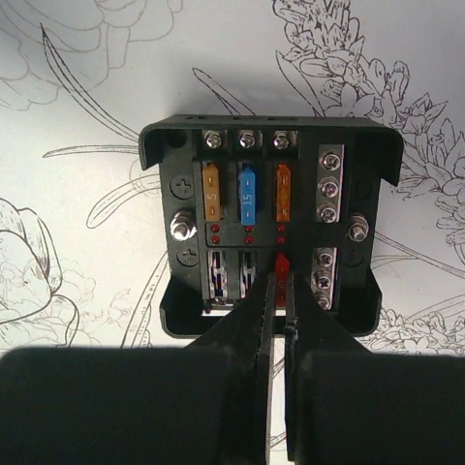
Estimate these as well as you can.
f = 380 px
To be in line with the blue fuse at (248, 176), the fingertips should slide 0.7 cm left.
To line the gripper up with the red fuse at (283, 266), it needs to move 0.5 cm right.
Only counting the approach direction, the blue fuse at (248, 176) is forward of the fingertip plane by 1.9 cm.
Looking through the camera, the red fuse at (283, 266) is about 14.5 cm away.
